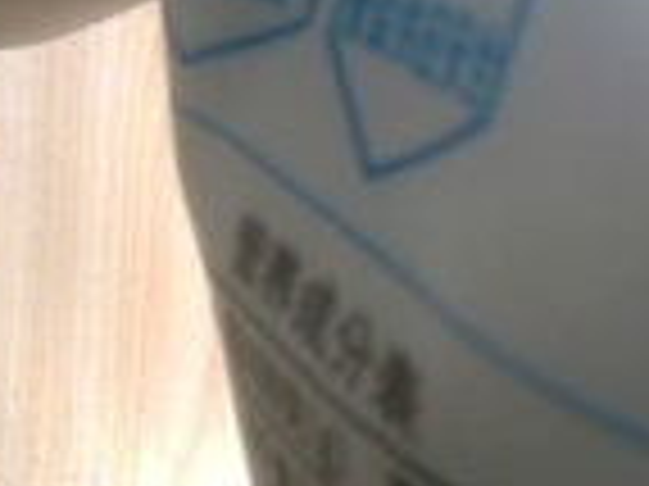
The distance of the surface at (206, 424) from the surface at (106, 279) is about 4.1 centimetres.
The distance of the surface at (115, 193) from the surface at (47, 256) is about 2.6 centimetres.
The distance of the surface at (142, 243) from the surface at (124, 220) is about 0.6 centimetres.
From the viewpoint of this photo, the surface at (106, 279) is 21.0 centimetres away.
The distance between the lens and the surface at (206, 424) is 22.7 centimetres.
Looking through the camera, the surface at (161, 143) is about 23.7 centimetres away.
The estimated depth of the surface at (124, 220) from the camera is 21.9 centimetres.
